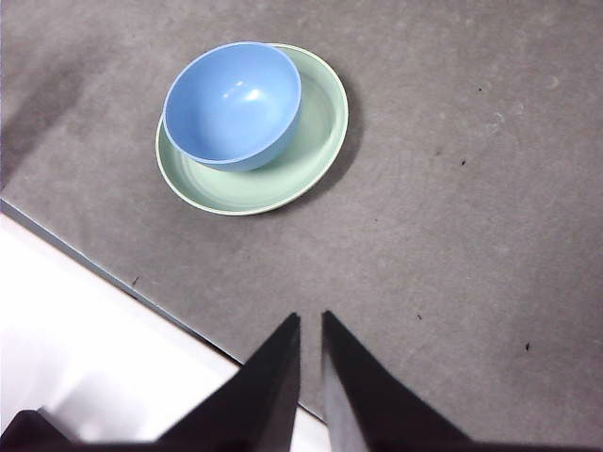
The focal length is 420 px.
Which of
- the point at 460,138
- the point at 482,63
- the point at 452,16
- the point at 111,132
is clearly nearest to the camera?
the point at 460,138

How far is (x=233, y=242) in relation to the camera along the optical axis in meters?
0.406

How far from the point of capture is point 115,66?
524 millimetres

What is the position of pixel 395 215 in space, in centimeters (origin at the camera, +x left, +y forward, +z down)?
(-7.8, 38.2, -0.9)

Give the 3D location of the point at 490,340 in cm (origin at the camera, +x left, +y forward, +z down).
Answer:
(-14.1, 33.3, 9.0)

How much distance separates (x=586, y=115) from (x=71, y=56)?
1.932 feet

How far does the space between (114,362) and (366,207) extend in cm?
26.8

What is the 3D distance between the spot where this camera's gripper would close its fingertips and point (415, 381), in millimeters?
243

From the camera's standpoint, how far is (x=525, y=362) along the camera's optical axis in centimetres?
32.3

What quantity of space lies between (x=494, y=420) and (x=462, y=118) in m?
0.263

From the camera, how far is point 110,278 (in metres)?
0.420

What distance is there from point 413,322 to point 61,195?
1.282ft

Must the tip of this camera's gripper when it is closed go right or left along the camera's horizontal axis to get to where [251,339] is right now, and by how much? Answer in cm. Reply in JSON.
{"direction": "left", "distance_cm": 5.1}

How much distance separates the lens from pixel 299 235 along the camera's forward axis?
39.4 cm

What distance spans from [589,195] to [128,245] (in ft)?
1.393

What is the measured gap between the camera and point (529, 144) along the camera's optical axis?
38.5 centimetres

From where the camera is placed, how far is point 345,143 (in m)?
0.421

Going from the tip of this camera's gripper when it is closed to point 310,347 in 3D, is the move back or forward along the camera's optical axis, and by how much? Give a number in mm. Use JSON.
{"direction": "forward", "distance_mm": 233}

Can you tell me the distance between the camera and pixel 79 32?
22.04 inches

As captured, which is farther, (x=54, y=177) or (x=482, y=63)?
(x=54, y=177)

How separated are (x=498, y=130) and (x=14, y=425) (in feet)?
1.659

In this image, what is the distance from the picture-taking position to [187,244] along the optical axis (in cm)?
41.6

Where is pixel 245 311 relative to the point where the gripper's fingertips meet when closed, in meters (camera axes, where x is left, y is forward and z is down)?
(0.058, 0.256, 0.048)

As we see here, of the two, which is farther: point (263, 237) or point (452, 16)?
point (452, 16)

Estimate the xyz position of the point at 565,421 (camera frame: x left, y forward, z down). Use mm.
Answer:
(-184, 304, 141)

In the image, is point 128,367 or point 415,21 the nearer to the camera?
point 128,367

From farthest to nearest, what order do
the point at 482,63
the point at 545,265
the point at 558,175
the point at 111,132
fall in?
the point at 111,132 > the point at 482,63 > the point at 558,175 > the point at 545,265
